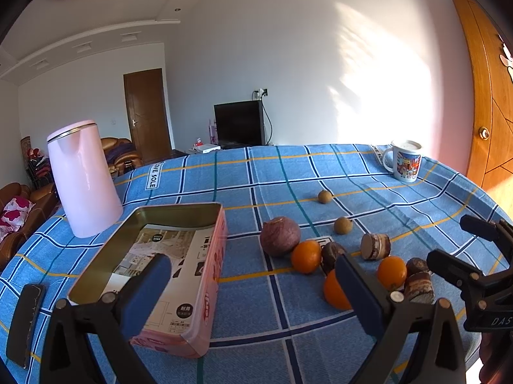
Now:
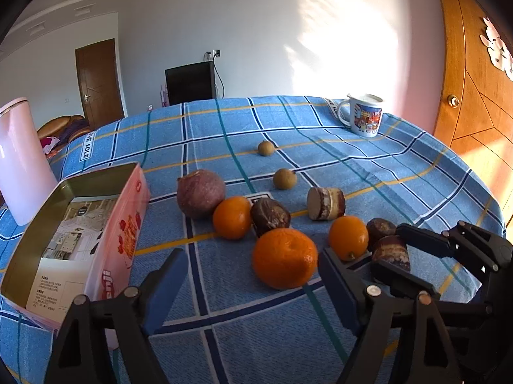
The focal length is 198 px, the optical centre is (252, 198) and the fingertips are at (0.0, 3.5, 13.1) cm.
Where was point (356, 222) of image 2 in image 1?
[398, 261]
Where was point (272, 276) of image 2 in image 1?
[336, 300]
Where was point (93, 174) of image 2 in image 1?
[173, 207]
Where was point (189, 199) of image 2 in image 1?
[274, 240]
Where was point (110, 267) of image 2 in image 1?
[208, 290]
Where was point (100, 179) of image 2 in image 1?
[179, 212]
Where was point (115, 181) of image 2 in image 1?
[196, 217]
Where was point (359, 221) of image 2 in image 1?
[401, 260]
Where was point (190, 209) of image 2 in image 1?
[273, 249]
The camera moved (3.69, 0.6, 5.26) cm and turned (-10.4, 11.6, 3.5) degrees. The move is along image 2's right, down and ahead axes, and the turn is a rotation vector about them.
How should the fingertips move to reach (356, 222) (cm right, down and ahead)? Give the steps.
Match in image 1: (398, 261)
Lens distortion: too large to triangulate
Depth by eye: about 14.9 cm
Right of the camera: about 8.7 cm
Down from the camera: about 2.0 cm
From the fingertips = (right, down, depth) - fingertips = (8.7, 2.0, 14.9) - (0.0, 3.5, 13.1) = (8.7, -1.5, 1.8) cm
Between the fingers? no
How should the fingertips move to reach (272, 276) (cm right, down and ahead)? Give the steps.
Match in image 1: (336, 300)
Lens distortion: too large to triangulate
Depth by eye: about 12.3 cm
Right of the camera: about 1.3 cm
Down from the camera: about 5.1 cm
From the fingertips = (right, down, depth) - fingertips = (1.3, 5.1, 12.3) - (0.0, 3.5, 13.1) = (1.3, 1.6, -0.8) cm
Between the fingers? maybe
